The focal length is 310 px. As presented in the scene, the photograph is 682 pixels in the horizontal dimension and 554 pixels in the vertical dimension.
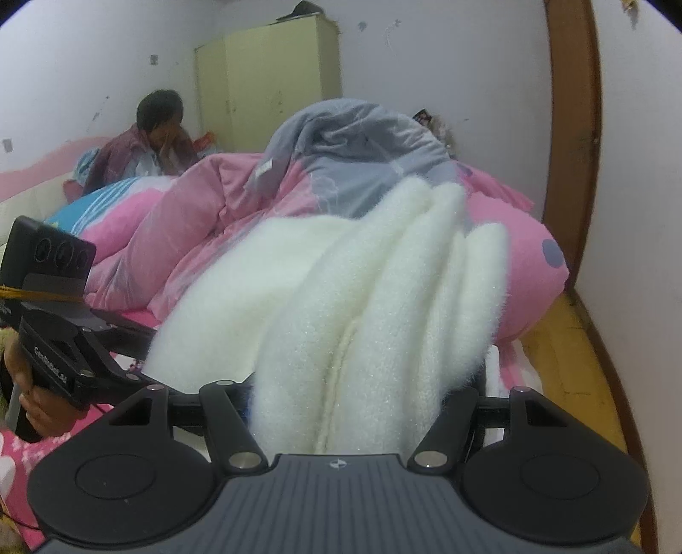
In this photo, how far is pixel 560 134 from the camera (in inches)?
59.74

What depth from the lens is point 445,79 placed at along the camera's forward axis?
1837 mm

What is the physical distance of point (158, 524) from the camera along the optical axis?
0.035 m

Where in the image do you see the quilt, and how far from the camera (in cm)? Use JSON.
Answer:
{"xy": [222, 222], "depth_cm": 64.8}

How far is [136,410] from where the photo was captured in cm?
7.0

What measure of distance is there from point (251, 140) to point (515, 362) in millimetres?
2221

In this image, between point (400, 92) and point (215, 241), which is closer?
point (215, 241)

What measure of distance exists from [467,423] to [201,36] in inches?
118.14

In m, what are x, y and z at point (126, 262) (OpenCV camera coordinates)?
(-0.505, -0.070, 0.637)

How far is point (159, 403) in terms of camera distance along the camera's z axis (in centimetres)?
7.2

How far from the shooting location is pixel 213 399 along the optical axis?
0.080 meters

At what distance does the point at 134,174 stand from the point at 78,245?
120.7 cm

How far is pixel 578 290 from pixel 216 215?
179.8 centimetres

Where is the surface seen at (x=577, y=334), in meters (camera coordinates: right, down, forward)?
(1.238, 0.221, 1.296)

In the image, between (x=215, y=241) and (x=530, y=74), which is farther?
(x=530, y=74)

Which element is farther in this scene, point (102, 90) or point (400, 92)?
point (400, 92)

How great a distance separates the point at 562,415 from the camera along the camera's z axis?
0.066 meters

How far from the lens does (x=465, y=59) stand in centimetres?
171.1
